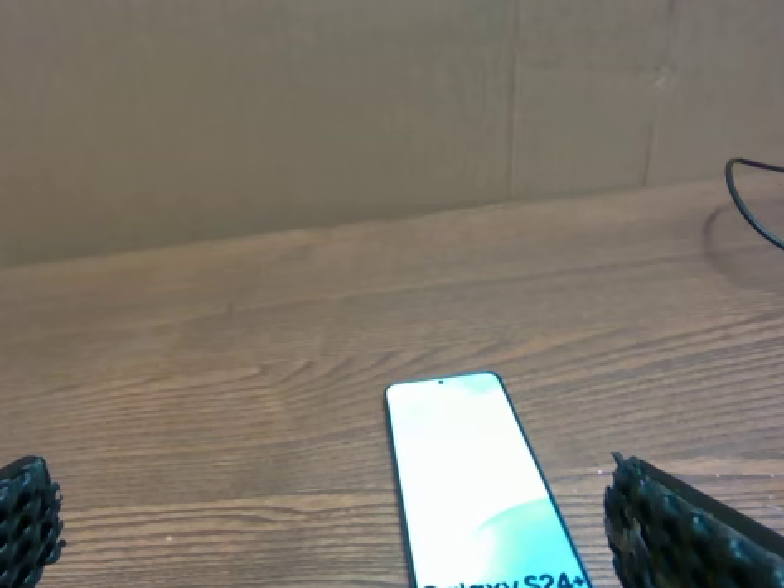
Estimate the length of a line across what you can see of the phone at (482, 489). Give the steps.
Actual size ≈ 7.3 cm
Endpoints: (401, 502), (543, 481)
Size in the image = sqrt((543 - 401)^2 + (502 - 481)^2) = 144 px
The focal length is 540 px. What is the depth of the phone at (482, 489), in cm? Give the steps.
Depth = focal length * actual size / size in the image = 540 * 7.3 / 144 = 27.4 cm
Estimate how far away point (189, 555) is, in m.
0.277
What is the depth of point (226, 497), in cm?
30.6
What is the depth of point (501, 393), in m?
0.331
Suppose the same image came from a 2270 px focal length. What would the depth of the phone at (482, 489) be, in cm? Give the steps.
Depth = focal length * actual size / size in the image = 2270 * 7.3 / 144 = 115.1 cm
